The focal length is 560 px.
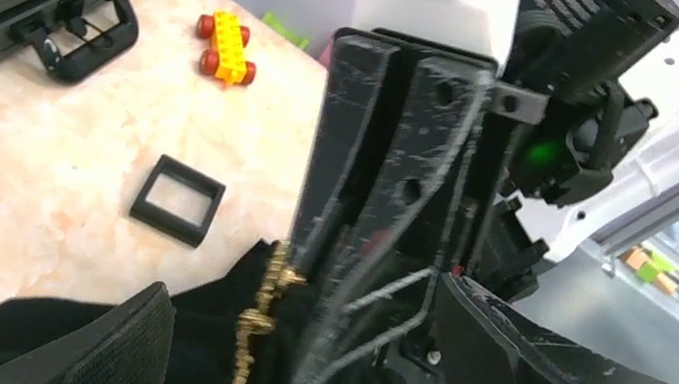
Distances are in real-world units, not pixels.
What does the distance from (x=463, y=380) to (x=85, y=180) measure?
455mm

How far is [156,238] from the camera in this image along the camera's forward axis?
0.498 m

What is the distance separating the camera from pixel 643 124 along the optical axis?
32.6cm

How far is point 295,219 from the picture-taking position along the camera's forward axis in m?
0.194

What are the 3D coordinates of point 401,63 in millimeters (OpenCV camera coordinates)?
(21, -44, 196)

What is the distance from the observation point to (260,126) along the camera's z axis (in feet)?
2.151

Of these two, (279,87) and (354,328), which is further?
(279,87)

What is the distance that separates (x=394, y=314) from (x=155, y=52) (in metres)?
0.519

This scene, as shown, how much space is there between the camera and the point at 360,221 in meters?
0.187

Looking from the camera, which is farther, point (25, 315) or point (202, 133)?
point (202, 133)

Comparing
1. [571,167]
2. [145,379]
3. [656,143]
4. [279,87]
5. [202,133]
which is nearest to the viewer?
[145,379]

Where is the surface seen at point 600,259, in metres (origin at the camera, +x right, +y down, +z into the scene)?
(0.391, 0.103, 0.859)

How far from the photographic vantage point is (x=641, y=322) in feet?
2.703

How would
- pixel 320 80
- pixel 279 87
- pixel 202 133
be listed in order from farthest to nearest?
pixel 320 80 → pixel 279 87 → pixel 202 133

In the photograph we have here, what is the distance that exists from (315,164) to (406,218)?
37 mm

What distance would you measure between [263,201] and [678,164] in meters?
0.376

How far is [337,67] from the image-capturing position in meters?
0.198

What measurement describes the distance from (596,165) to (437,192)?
15.4 cm

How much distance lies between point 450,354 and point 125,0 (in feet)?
1.943

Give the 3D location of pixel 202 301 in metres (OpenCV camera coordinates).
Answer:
(-0.119, 0.095, 0.477)

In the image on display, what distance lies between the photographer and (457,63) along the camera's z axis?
0.621 feet

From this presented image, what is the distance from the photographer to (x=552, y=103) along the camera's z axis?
11.86 inches
